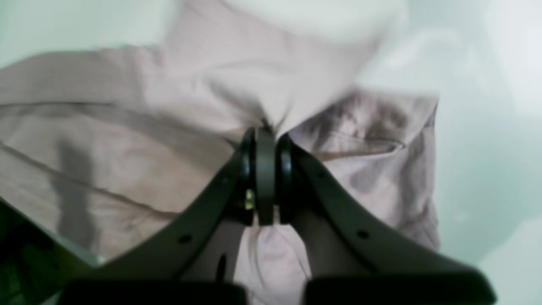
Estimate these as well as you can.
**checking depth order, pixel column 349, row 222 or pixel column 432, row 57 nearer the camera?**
pixel column 349, row 222

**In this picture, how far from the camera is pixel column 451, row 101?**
170 mm

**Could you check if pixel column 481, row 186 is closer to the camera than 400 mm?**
yep

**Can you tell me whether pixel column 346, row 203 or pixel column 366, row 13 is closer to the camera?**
pixel column 346, row 203

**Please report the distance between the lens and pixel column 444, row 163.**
180 mm

